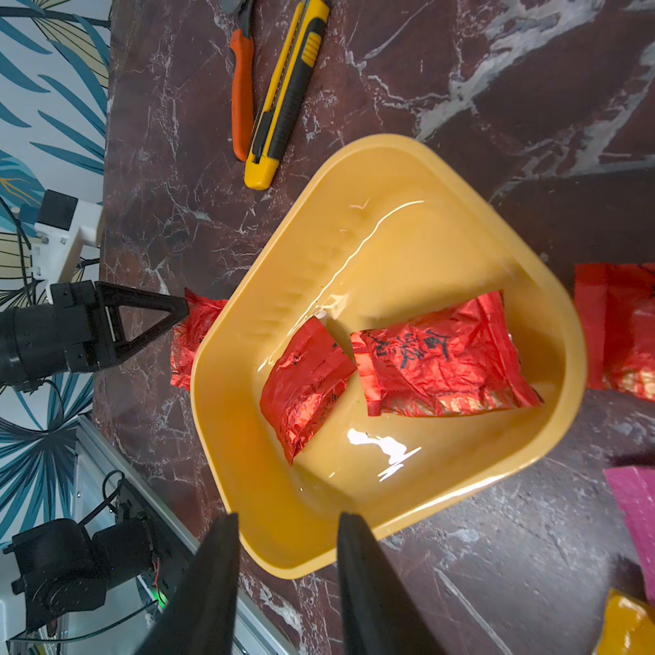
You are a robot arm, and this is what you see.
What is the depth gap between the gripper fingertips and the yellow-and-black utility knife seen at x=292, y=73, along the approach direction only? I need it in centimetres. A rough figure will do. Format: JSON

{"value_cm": 27}

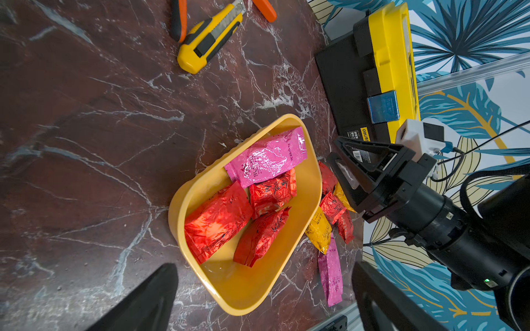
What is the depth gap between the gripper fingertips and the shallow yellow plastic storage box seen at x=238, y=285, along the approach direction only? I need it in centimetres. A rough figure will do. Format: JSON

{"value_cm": 9}

